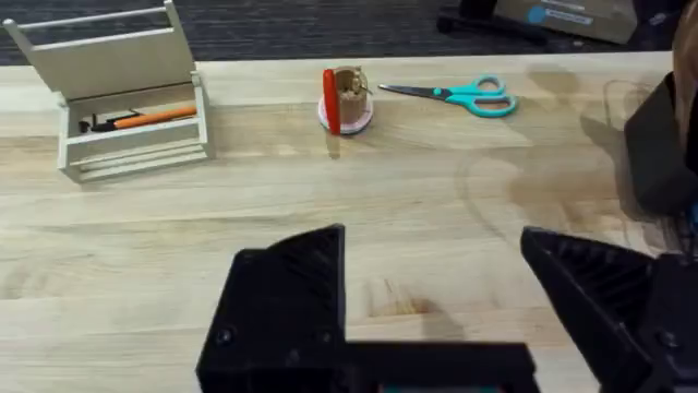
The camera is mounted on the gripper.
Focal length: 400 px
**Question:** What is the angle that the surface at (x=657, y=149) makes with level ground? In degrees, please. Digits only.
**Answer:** 84

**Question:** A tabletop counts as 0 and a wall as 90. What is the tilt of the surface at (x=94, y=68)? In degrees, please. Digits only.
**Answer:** 82

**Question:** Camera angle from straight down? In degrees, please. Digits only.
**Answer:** 26

